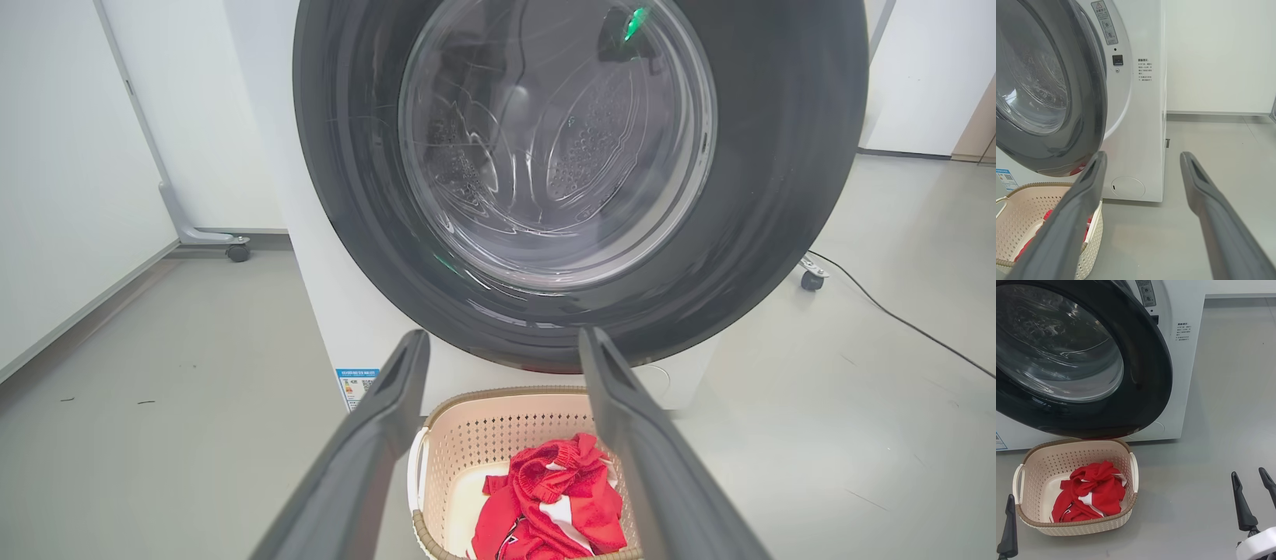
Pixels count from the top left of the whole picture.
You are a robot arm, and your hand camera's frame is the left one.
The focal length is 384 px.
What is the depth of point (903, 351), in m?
0.806
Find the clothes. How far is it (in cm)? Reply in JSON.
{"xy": [560, 499], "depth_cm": 40.4}
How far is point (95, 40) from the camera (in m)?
0.682
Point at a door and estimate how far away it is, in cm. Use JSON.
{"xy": [350, 195], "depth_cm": 38.5}
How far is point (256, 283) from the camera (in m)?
0.940
